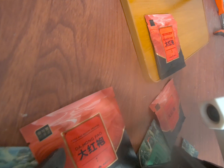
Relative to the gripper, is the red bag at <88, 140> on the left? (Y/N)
Y.

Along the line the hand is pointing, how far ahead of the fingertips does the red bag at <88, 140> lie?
1.4 cm or so.

